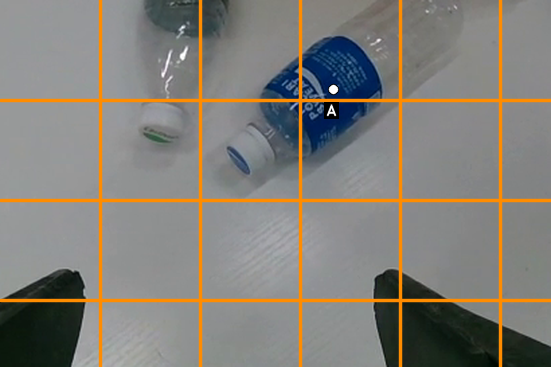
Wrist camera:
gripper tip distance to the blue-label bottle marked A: 23.8 centimetres
